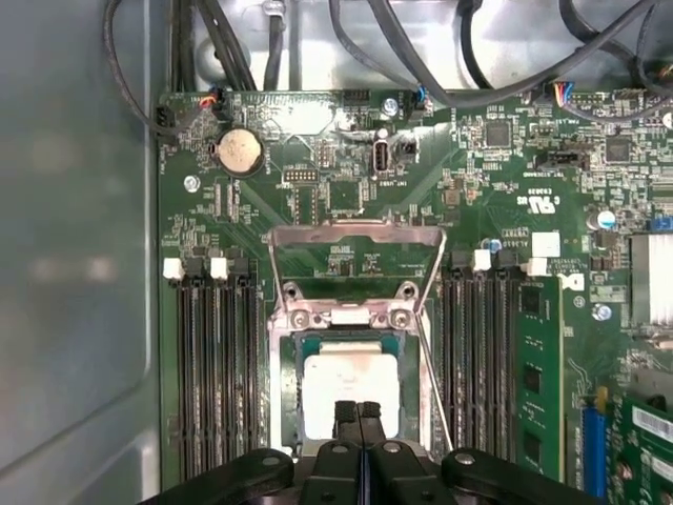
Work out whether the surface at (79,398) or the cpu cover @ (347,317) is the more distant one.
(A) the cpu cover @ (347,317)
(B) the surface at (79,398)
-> (A) the cpu cover @ (347,317)
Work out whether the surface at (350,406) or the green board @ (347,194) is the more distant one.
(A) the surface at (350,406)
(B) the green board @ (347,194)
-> (B) the green board @ (347,194)
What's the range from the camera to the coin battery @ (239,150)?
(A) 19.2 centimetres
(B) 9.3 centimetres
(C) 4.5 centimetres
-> (A) 19.2 centimetres
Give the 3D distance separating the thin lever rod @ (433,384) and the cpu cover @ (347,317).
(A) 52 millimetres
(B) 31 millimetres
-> (A) 52 millimetres
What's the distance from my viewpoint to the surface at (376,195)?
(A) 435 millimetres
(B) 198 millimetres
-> (B) 198 millimetres
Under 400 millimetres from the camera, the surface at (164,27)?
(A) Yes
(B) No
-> (A) Yes
